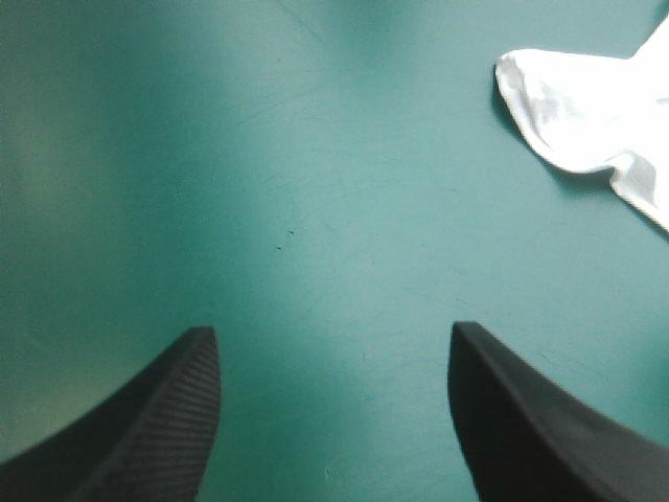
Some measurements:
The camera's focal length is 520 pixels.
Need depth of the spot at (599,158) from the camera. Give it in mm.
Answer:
370 mm or so.
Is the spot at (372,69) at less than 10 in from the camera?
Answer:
no
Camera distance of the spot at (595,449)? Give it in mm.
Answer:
Its depth is about 69 mm.
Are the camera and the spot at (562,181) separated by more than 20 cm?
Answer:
yes
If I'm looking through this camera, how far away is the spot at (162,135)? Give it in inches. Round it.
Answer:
Close to 14 in.
